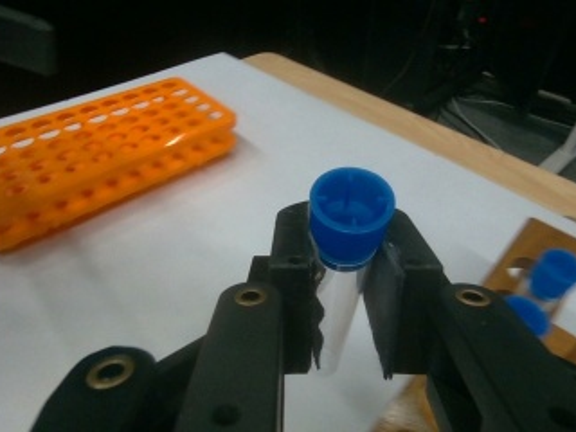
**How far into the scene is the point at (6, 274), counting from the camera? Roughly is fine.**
Its depth is about 12in.

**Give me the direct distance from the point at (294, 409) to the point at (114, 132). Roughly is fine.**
Estimated: 11in.

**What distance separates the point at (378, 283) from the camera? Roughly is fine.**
About 3in from the camera.

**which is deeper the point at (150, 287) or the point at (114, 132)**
The point at (114, 132) is more distant.

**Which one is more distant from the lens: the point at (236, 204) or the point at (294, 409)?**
The point at (236, 204) is further away.

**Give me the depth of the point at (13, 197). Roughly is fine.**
The point at (13, 197) sits about 12in away.

